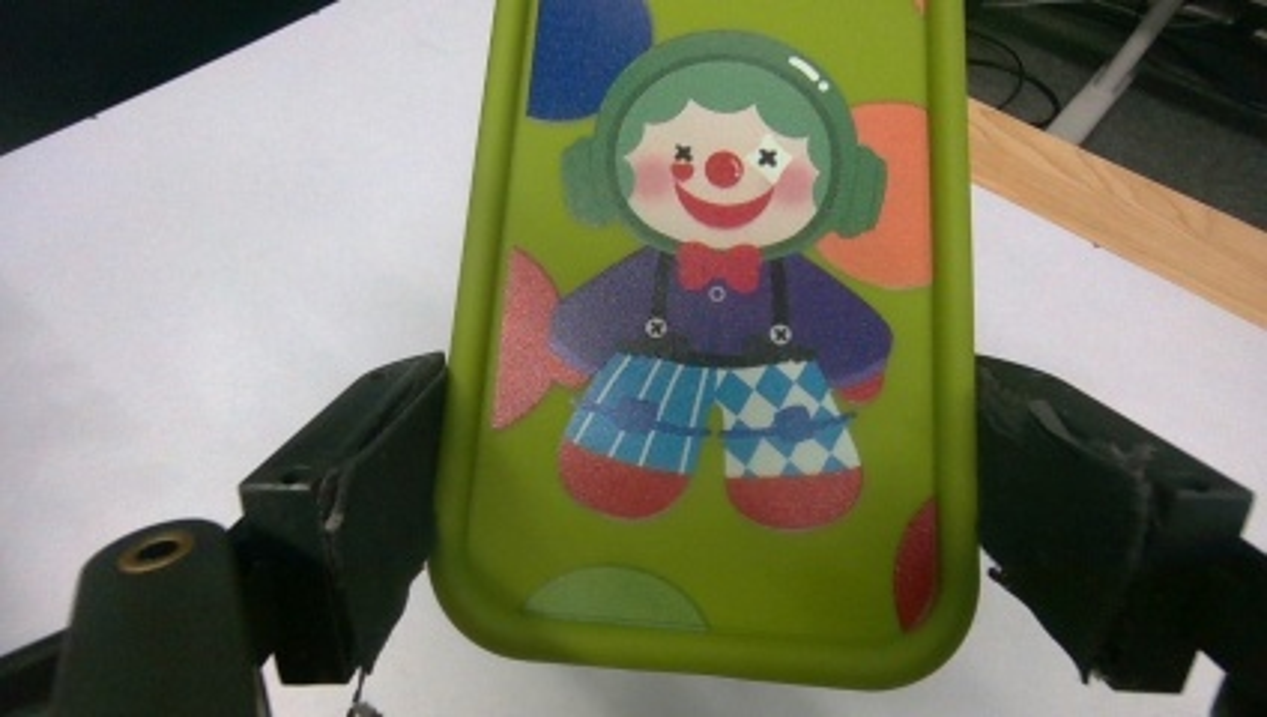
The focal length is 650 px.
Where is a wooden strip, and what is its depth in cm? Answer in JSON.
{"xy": [1199, 246], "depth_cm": 32.2}
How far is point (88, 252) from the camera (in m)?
0.262
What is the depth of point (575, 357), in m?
0.085
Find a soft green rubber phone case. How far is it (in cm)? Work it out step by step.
Location: (706, 503)
Edge pixels: (455, 343), (969, 343)
Apparent span = 969 - 455 = 514 px
Actual span ~ 6.6 cm
Distance from the camera = focal length * actual span / apparent span = 650 * 6.6 / 514 = 8.3 cm
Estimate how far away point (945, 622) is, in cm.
7.8
